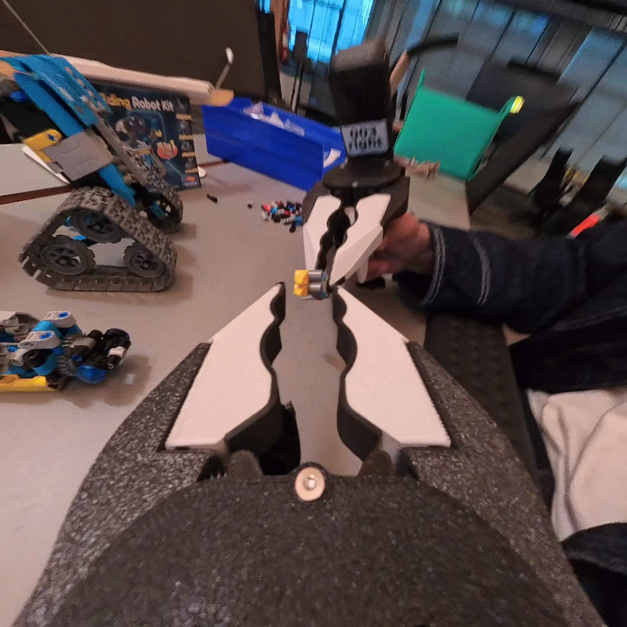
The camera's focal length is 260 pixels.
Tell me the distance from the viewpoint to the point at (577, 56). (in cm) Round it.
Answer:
433 cm
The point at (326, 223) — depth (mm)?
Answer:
211 mm
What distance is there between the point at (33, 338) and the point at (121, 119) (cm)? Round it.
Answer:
33 cm
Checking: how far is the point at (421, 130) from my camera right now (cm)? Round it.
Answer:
123 cm
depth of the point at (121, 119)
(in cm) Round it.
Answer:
33 cm
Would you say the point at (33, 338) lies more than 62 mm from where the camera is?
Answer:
Yes
